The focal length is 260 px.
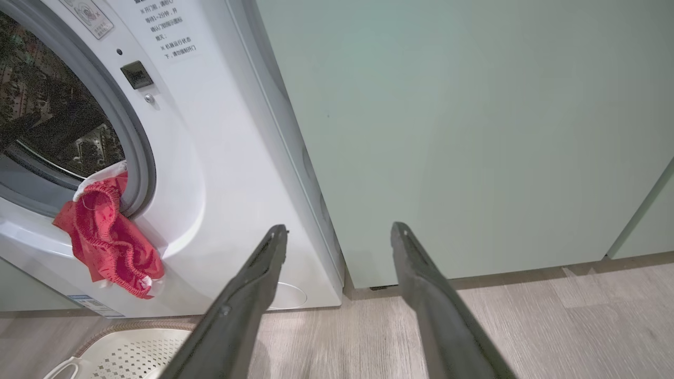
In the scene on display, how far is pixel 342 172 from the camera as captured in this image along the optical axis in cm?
29.2

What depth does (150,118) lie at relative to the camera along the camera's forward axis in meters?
0.265

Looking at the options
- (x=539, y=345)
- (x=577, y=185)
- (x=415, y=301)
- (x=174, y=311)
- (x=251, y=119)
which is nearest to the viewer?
(x=415, y=301)

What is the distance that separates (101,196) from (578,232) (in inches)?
26.30

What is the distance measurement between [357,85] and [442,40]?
3.00 inches

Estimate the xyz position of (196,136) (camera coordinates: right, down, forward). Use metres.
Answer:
(-0.142, -0.056, 0.258)

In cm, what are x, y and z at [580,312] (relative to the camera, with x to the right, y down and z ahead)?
(41.9, 20.8, 42.3)

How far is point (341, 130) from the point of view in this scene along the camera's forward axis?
257 mm

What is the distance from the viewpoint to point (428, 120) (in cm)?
24.9

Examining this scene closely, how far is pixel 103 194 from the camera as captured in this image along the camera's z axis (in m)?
0.336

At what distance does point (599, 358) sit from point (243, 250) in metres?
0.570

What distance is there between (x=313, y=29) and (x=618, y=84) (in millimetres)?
282

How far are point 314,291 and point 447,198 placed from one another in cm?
28.8

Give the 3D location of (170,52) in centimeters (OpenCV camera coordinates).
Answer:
(-13.7, -11.5, 20.5)

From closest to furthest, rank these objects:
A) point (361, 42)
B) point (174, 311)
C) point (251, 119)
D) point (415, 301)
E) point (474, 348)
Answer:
1. point (474, 348)
2. point (415, 301)
3. point (361, 42)
4. point (251, 119)
5. point (174, 311)

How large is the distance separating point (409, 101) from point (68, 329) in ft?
3.366

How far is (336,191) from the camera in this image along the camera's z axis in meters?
0.310

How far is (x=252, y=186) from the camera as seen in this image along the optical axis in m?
0.300

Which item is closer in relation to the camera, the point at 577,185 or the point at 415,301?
the point at 415,301

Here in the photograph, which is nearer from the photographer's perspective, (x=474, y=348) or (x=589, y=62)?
(x=474, y=348)

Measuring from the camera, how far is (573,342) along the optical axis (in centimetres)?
39.2

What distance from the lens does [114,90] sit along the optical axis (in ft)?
0.822

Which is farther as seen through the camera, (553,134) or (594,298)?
(594,298)
